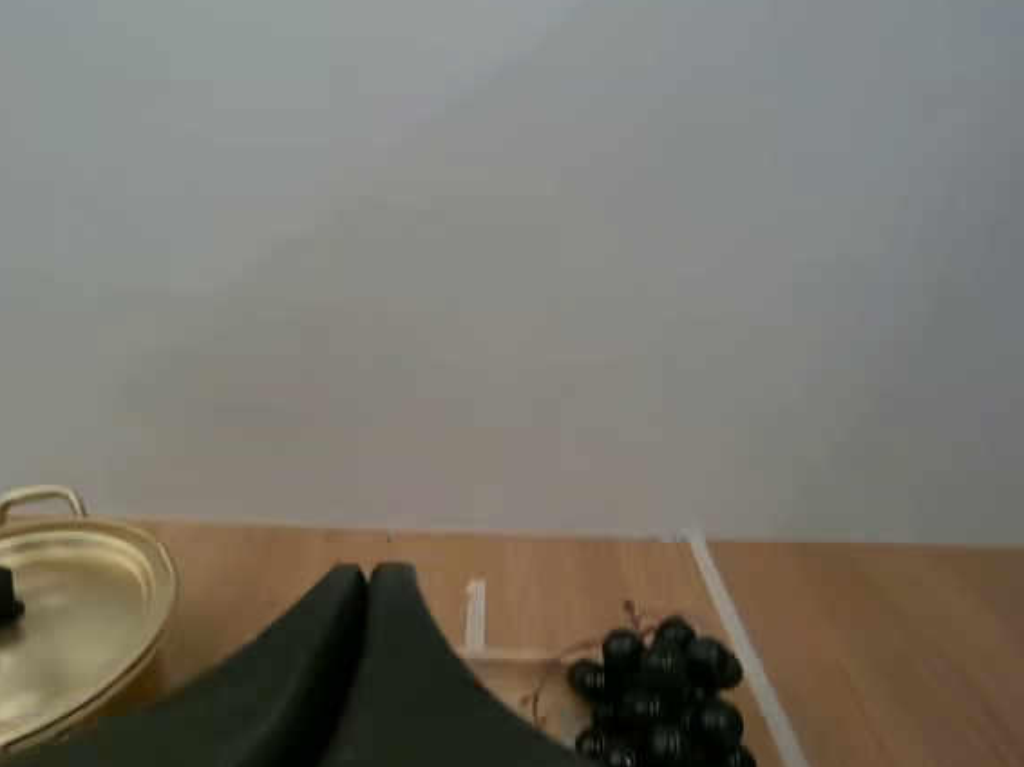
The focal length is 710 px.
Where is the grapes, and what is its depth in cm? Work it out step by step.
Pixel: (661, 715)
Endpoints: (583, 728), (739, 711)
Size in the image = sqrt((739 - 583)**2 + (728 - 711)**2) = 157 px
Actual size ~ 7.2 cm
Distance from the camera = focal length * actual size / size in the image = 710 * 7.2 / 157 = 32.6 cm
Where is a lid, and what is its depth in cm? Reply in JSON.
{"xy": [29, 643], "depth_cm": 32.8}
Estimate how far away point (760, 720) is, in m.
0.376
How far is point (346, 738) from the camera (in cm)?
6.0
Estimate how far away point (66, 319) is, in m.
0.487
